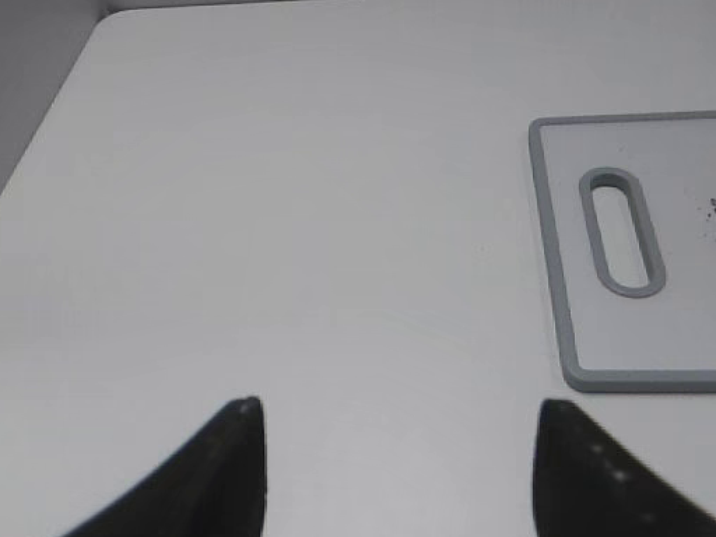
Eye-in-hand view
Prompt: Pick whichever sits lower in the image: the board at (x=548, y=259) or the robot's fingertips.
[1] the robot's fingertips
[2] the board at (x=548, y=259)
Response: 1

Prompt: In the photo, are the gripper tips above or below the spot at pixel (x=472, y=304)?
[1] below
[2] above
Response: 1

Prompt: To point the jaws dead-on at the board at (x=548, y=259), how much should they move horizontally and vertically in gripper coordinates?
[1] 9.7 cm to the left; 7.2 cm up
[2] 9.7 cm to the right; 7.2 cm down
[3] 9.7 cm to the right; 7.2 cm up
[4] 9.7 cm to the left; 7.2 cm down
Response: 2

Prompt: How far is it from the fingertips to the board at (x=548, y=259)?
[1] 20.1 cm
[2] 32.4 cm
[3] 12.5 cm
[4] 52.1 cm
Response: 2

